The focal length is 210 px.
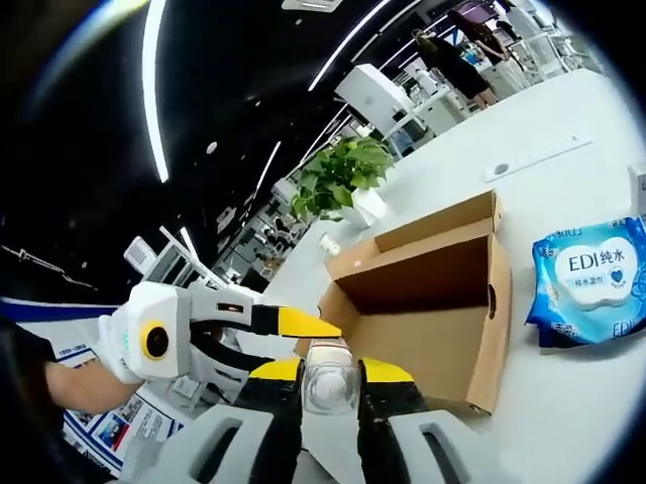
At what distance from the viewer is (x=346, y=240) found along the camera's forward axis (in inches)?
32.06

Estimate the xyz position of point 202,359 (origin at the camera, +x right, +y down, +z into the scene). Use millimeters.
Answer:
(-109, 85, 142)

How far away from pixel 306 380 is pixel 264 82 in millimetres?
3823

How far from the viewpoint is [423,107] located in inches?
88.78

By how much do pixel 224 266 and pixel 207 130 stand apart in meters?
4.185

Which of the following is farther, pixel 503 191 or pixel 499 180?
pixel 499 180

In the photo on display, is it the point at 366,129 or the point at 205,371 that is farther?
the point at 366,129

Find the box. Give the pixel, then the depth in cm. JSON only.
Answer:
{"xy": [434, 303], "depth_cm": 27.8}

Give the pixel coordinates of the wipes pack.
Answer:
(594, 277)

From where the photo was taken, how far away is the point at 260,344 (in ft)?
2.613

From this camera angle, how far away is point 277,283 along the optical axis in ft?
4.586

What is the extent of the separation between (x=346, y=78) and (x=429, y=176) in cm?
551.5

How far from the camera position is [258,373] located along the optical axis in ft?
0.266

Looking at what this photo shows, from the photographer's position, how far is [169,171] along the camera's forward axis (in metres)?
1.941

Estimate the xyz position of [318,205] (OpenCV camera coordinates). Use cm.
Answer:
(-4.1, -17.4, 66.7)

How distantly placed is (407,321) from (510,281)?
170mm

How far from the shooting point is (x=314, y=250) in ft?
3.782

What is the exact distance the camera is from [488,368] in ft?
0.355
